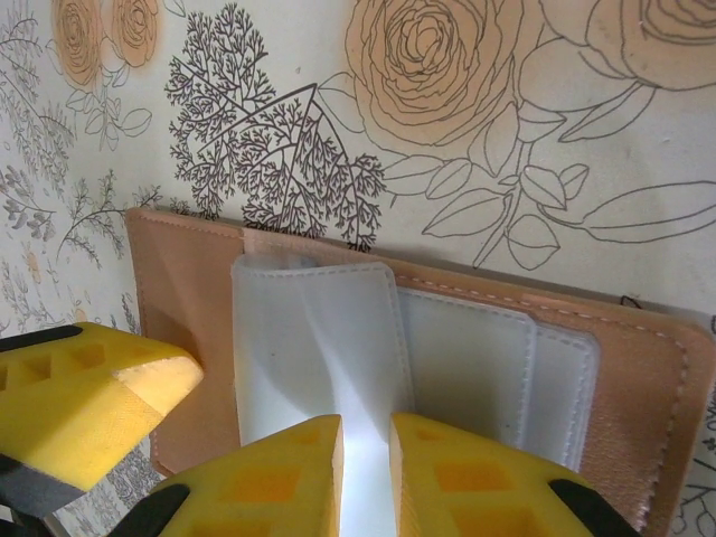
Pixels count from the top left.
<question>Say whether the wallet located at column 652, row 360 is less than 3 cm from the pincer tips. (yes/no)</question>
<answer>No</answer>
